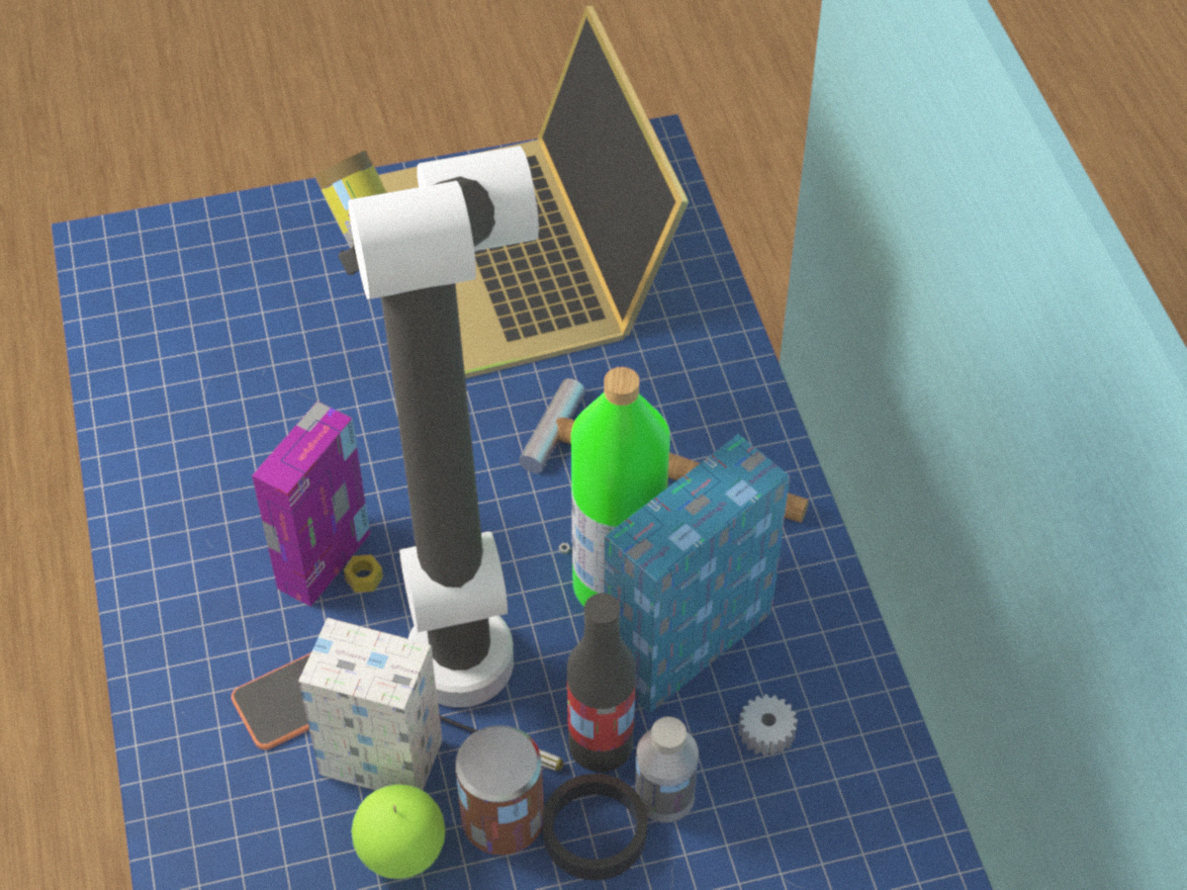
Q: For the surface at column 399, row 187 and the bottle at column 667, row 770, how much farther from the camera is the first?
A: 0.5 meters.
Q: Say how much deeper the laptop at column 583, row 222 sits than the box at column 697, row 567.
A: 0.5 meters.
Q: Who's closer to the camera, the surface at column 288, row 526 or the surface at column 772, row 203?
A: The surface at column 288, row 526.
